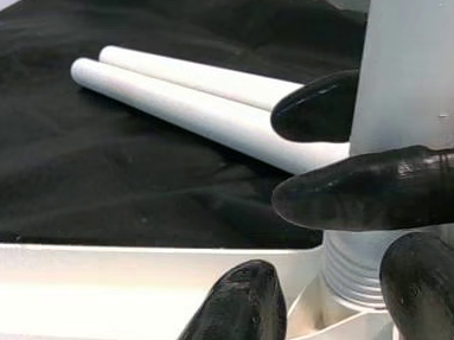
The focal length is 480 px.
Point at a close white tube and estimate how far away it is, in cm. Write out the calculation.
Position in the image: (238, 127)
Opposite edges: (199, 134), (215, 96)
Apparent size = √((215 − 199)² + (134 − 96)²) = 41 px
Actual size ≈ 2.8 cm
Depth = focal length × actual size / apparent size = 480 × 2.8 / 41 = 32.8 cm
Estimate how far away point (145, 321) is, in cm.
21.2
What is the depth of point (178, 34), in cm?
43.8
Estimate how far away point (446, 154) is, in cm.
14.9
